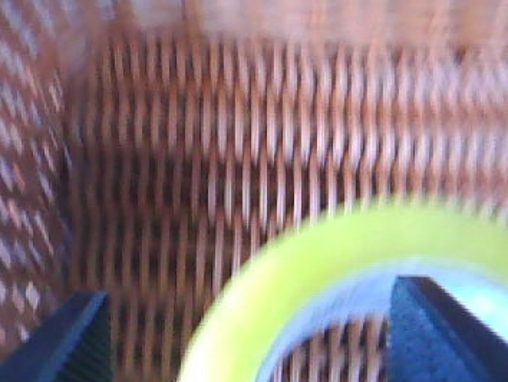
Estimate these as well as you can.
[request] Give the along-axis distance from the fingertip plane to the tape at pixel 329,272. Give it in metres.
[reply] 0.053m
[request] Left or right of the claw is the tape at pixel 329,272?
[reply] right
